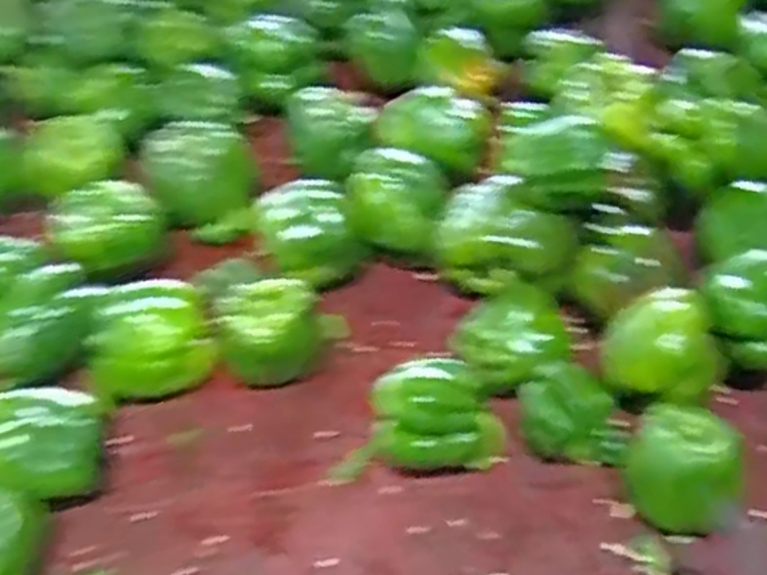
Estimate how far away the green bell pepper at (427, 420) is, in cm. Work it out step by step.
Opposite edges: (328, 471), (503, 454)
Physical span: about 11.8 cm
Span in the image = sqrt((503 - 328)^2 + (471 - 454)^2) = 176 px
Focal length: about 950 px
Depth = focal length * physical span / span in the image = 950 * 11.8 / 176 = 63.7 cm
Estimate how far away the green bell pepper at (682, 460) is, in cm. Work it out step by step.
Opposite edges: (680, 404), (680, 534)
Physical span: about 8.2 cm
Span in the image = 534 - 404 = 130 px
Depth = focal length * physical span / span in the image = 950 * 8.2 / 130 = 59.9 cm
